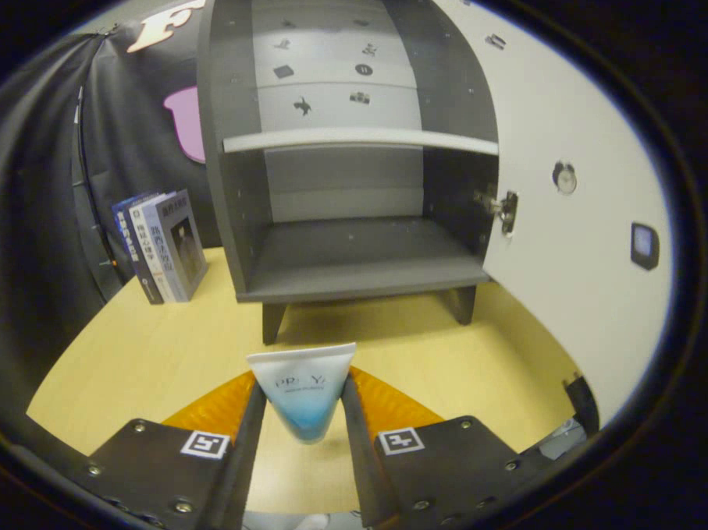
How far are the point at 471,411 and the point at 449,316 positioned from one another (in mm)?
223

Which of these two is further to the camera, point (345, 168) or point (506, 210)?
point (345, 168)

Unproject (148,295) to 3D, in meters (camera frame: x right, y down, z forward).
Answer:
(-0.459, 0.077, 0.440)

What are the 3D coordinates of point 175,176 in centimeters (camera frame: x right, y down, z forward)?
(-47.1, -29.0, 53.5)

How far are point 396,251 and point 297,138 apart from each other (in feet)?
0.93

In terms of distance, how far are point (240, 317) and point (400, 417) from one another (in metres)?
0.43

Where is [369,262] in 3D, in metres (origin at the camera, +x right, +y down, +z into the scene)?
(0.026, -0.005, 0.424)

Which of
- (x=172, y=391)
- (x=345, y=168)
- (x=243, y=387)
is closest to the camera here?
(x=243, y=387)

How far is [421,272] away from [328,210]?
32.5 cm

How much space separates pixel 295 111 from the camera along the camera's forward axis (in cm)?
45.4

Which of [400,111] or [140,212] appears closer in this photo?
[140,212]

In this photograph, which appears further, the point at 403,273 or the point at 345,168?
the point at 345,168

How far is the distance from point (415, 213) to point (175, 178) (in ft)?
2.19

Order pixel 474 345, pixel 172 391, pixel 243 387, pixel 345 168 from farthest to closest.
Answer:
pixel 345 168, pixel 474 345, pixel 172 391, pixel 243 387

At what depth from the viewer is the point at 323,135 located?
257mm

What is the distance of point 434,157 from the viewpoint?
53.1 centimetres

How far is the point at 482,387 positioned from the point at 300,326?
1.080 feet

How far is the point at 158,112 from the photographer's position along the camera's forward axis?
417 mm

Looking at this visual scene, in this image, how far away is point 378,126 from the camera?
1.665 ft

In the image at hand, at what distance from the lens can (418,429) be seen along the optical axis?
0.07m

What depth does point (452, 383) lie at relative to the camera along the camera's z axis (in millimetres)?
316

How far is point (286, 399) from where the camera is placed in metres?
0.11

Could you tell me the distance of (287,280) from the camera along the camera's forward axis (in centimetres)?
36.5
